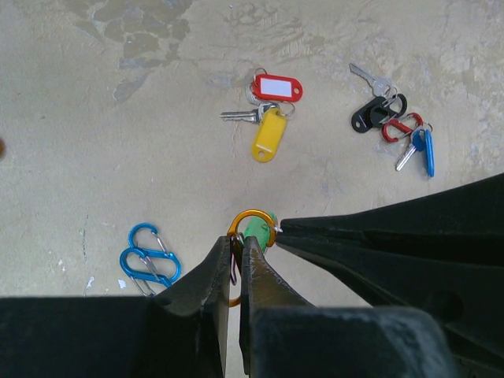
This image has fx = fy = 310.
Query: Moving the yellow tag @ 273,122 toward the blue tag @ 429,149: is that a move to the left or to the right in this view? Answer in JSON.
Result: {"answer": "right"}
Query: Is the red tag @ 270,87 more than 4 cm in width? Answer in JSON.
Result: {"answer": false}
Query: left or right: which way does the blue tag @ 429,149 go to reach the red tag @ 270,87? Answer in JSON.
Result: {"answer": "left"}
Query: From the viewpoint of the camera, is the red clip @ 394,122 to the right or left of the red tag @ 270,87? Answer in JSON.
Result: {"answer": "right"}
Query: Assess: is the yellow tag @ 273,122 narrow enough for a finger spread of 5 cm? Answer in JSON.
Result: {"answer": true}
